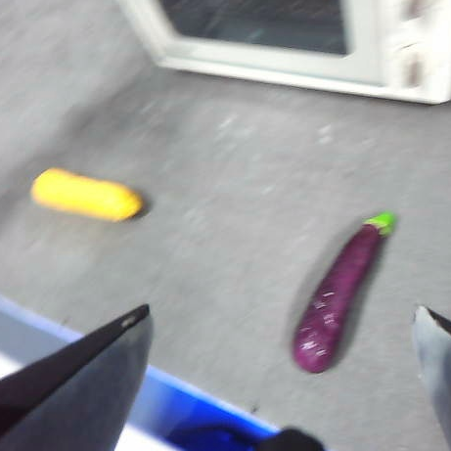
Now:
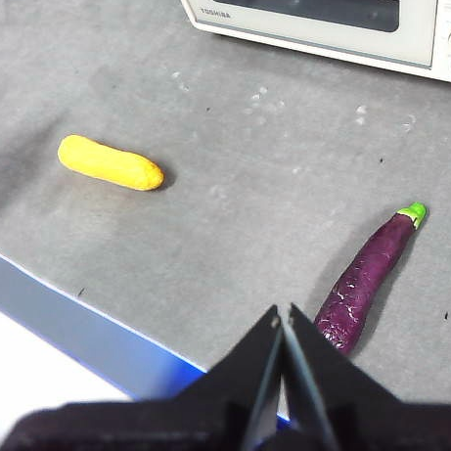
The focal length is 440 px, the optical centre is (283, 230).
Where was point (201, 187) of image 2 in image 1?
[177, 212]
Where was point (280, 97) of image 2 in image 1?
[247, 123]
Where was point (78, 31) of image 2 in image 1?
[49, 73]
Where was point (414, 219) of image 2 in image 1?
[382, 228]
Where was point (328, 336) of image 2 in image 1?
[308, 345]
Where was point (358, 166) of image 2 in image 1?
[327, 182]
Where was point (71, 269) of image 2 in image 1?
[52, 303]
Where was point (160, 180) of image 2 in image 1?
[137, 208]
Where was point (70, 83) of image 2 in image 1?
[43, 123]
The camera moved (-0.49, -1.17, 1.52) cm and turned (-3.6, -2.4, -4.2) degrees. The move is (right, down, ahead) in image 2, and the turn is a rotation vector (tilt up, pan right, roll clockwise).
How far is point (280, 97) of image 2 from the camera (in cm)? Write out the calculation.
Same point in image 1: (247, 123)
Lens distortion: small
Corrected for the turn = (247, 123) rotated by (3.6, 2.4, 4.2) degrees = (274, 92)
Disparity in x = 274 - 280 = -6 px, too small to triangulate
Estimated depth ≈ 50.3 cm
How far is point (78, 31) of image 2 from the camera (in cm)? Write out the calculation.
Same point in image 1: (49, 73)
Lens distortion: small
Corrected for the turn = (49, 73) rotated by (3.6, 2.4, 4.2) degrees = (80, 28)
Disparity in y = 28 - 31 = -3 px, too small to triangulate
Estimated depth ≈ 63.4 cm
